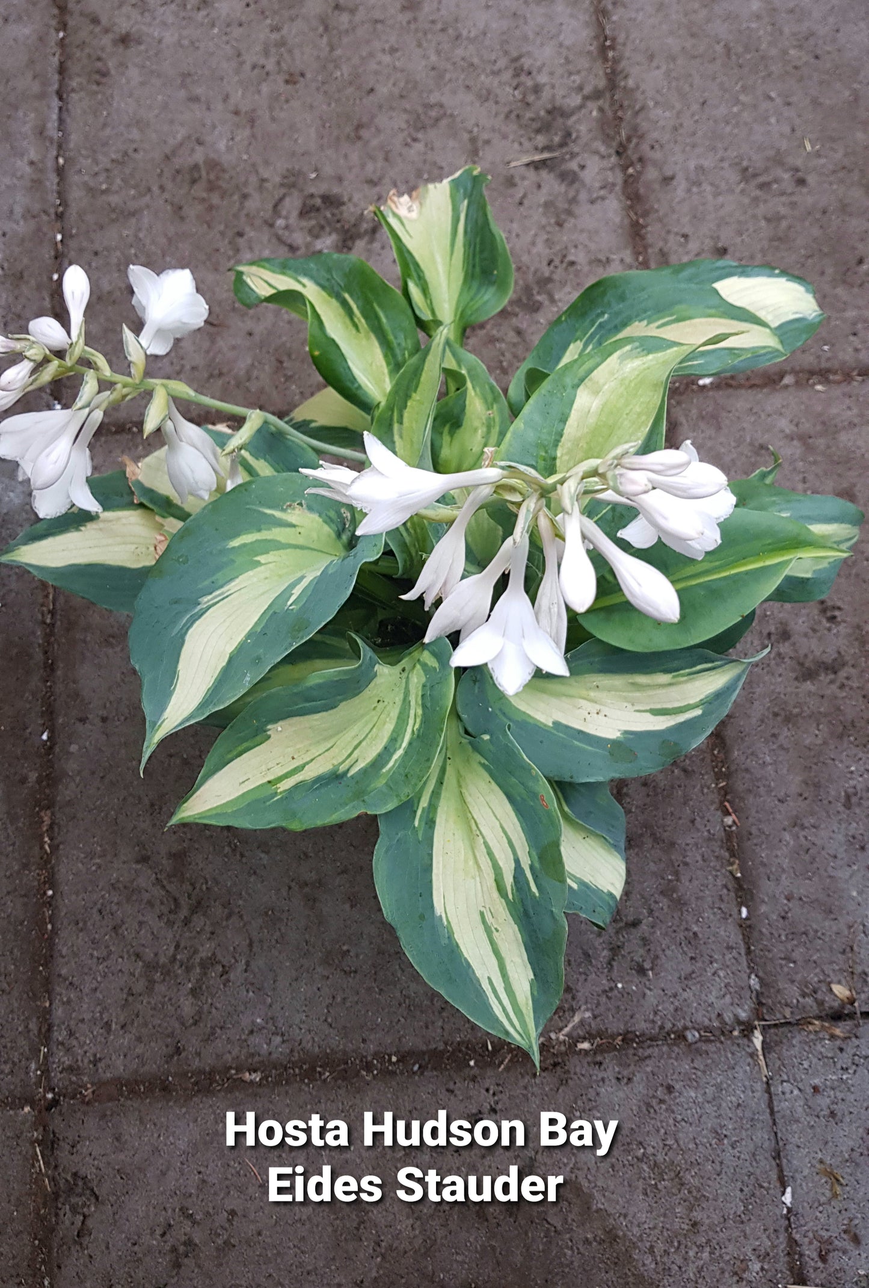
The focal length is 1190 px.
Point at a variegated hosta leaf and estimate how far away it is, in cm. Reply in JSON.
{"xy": [480, 884], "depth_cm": 50.6}
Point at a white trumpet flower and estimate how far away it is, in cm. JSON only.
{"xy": [513, 636], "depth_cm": 39.6}
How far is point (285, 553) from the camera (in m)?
0.492
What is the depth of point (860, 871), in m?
0.659
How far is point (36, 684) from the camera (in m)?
0.692
